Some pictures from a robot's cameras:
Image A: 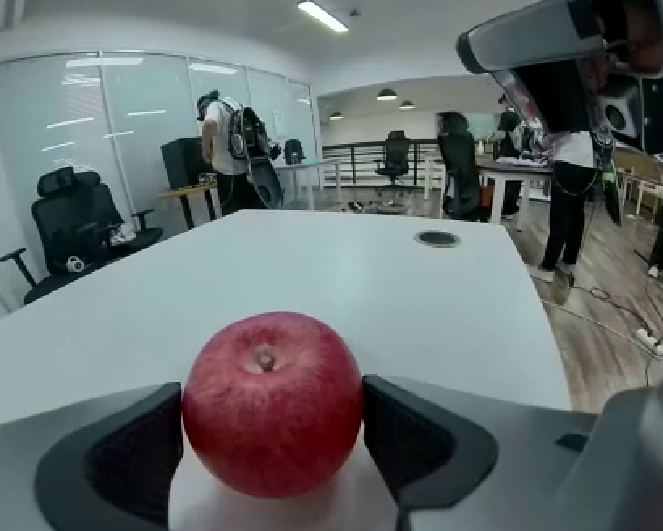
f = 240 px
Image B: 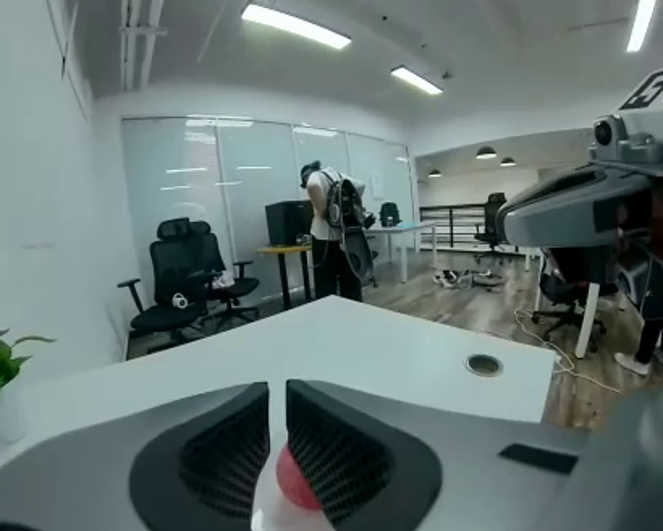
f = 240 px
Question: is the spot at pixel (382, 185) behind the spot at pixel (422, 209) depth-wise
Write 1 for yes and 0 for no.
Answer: 0

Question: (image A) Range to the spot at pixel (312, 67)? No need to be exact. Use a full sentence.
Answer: In camera coordinates, the spot at pixel (312, 67) has a depth of 443 cm.

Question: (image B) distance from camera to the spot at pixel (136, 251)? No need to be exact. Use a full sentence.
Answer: The depth at the spot at pixel (136, 251) is 200 cm.

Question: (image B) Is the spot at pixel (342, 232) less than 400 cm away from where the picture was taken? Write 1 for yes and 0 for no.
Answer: 1

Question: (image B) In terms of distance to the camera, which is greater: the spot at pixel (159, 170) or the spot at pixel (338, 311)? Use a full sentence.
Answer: Of the spot at pixel (159, 170) and the spot at pixel (338, 311), the one sitting further away is the spot at pixel (159, 170).

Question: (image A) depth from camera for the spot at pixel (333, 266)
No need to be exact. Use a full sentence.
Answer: The spot at pixel (333, 266) appears at a camera distance of 30 cm.

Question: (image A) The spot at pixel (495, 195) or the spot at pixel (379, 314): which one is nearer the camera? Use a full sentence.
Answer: Of the spot at pixel (495, 195) and the spot at pixel (379, 314), the one in front from the camera's view is the spot at pixel (379, 314).

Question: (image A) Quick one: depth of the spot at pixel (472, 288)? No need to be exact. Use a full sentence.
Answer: The distance from the camera to the spot at pixel (472, 288) is 24 cm.

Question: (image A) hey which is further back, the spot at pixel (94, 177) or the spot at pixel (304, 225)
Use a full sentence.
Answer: Of the spot at pixel (94, 177) and the spot at pixel (304, 225), the camera is farther from the spot at pixel (94, 177).

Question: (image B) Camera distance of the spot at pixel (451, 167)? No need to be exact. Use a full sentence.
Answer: The estimated depth of the spot at pixel (451, 167) from the camera is 561 cm.

